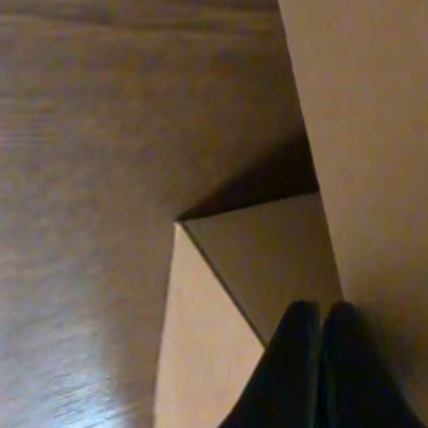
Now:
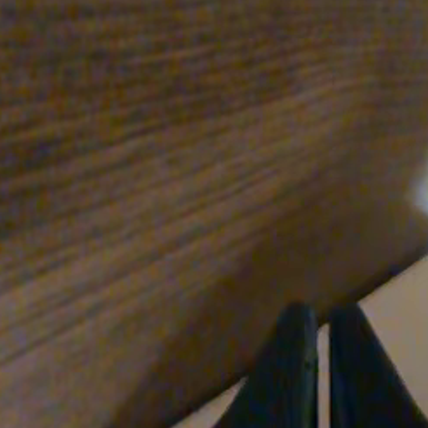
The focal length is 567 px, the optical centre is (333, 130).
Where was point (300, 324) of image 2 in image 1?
on the gripper
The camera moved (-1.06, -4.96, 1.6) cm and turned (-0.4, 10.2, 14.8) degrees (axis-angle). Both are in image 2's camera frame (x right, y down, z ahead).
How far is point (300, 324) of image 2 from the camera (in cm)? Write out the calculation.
Match in image 1: it moves with the camera, so can't triangulate
Depth by eye ≈ 8.3 cm
